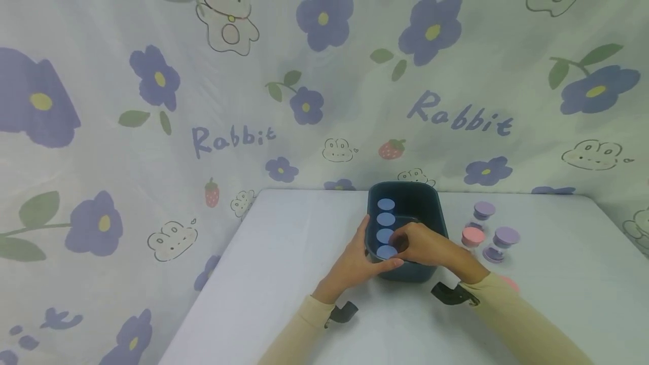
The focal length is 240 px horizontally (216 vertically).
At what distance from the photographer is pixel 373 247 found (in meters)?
0.513

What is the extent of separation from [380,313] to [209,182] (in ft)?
1.753

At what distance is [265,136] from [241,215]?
0.969 ft

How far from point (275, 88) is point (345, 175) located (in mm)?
347

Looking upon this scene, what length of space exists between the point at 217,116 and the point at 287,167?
27.3 cm

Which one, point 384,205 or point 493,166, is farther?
point 493,166

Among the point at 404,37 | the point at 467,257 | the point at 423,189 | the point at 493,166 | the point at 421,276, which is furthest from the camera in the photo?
the point at 493,166

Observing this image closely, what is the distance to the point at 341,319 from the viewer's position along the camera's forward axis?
0.444m

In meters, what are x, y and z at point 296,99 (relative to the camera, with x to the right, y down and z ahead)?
(-0.097, -0.233, 0.601)

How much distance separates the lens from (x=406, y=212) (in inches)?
24.43

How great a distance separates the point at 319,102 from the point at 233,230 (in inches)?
19.16

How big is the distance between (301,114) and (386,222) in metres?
0.374

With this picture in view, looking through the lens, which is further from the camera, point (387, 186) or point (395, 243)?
point (387, 186)

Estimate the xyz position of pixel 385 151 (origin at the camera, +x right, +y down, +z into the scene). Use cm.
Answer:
(14.2, -9.8, 67.1)

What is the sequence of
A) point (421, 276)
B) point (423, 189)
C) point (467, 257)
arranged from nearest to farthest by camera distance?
point (467, 257) < point (421, 276) < point (423, 189)

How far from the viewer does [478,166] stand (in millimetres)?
665

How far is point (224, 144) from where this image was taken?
621mm

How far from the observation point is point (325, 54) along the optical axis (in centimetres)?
50.4

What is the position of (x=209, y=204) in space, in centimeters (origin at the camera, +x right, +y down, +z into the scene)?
(-32.8, 6.6, 61.8)

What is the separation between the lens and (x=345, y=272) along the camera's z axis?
0.436m

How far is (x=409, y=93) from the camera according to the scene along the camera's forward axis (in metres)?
0.541

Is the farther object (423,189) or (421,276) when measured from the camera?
(423,189)

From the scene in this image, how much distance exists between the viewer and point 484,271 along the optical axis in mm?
373
